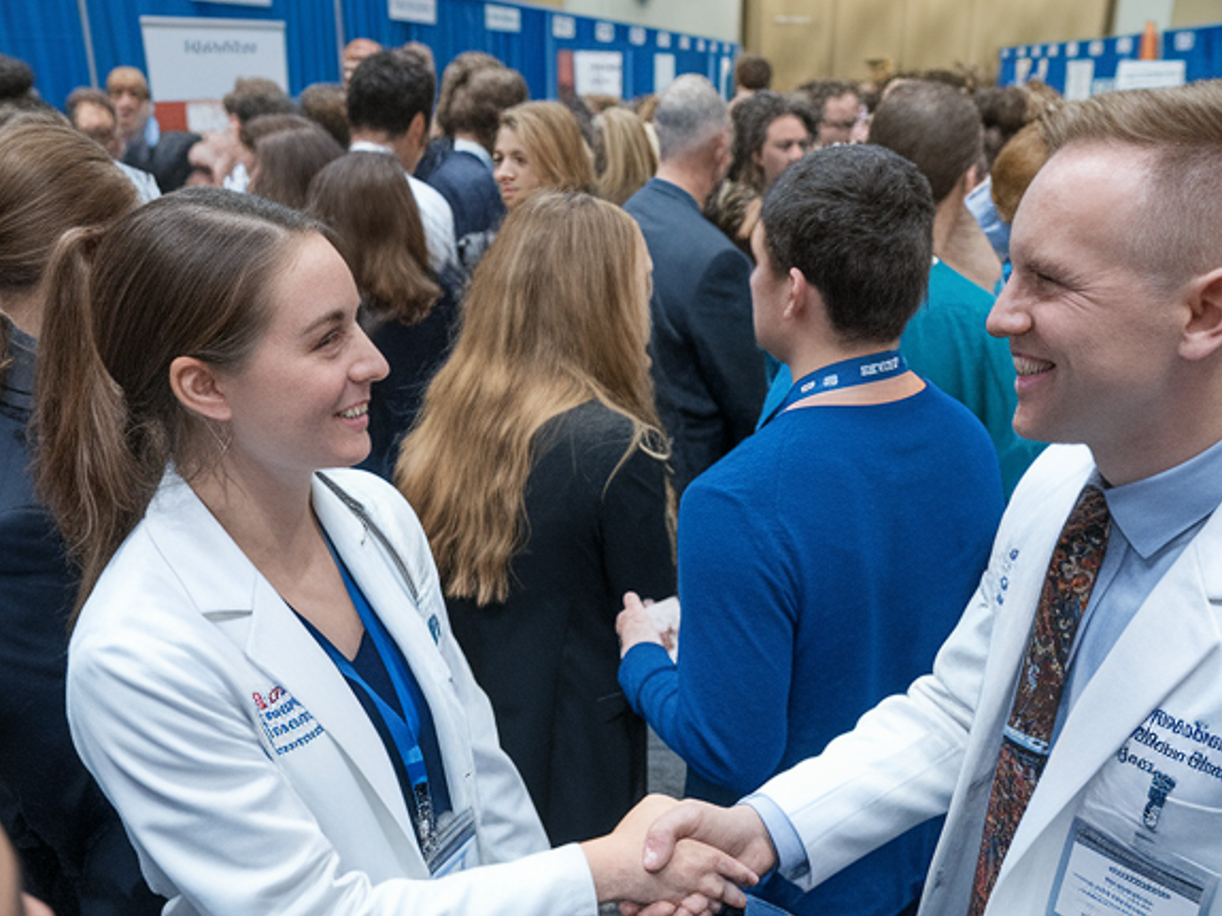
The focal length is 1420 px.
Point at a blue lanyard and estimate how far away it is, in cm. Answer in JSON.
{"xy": [389, 713], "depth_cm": 137.4}
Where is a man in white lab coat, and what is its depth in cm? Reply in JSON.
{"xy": [1133, 823], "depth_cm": 109.8}
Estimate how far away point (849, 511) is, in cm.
145.8
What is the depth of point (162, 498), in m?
1.292
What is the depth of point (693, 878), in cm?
130.4
